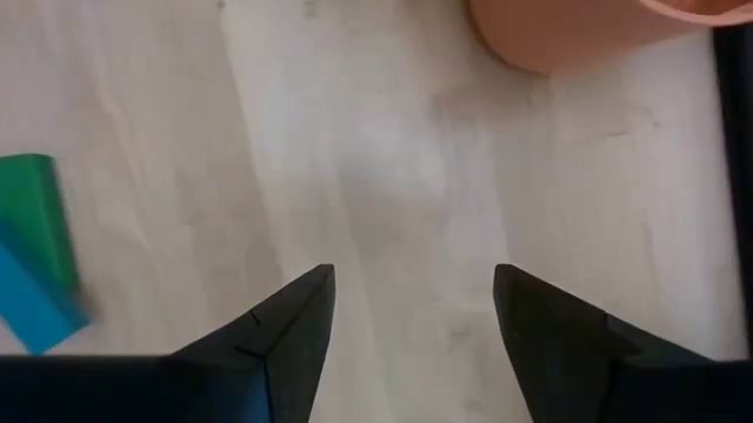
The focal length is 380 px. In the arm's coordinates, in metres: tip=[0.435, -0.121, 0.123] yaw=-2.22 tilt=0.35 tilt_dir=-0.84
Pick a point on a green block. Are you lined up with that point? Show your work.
Green block: pixel (32, 213)
Going straight down, the gripper lands at: (382, 239)
Error right in the image ≈ -0.186 m
Error up in the image ≈ 0.016 m
Image right, in the arm's axes = (cos(yaw), sin(yaw)) = (cos(-2.22), sin(-2.22)) = (-0.605, -0.797)
Image up, in the arm's axes = (-sin(yaw), cos(yaw)) = (0.797, -0.605)
Move = error right × image right + error up × image up = -0.186 × (-0.605, -0.797) + 0.016 × (0.797, -0.605) = (0.125, 0.139) m
Target = tip + move = (0.435, -0.121) + (0.125, 0.139) = (0.560, 0.018) m
Distance to move = √(0.125² + 0.139²) = 0.187 m
Lined up (within 0.02 m)? 0.187 ≥ 0.02, so no
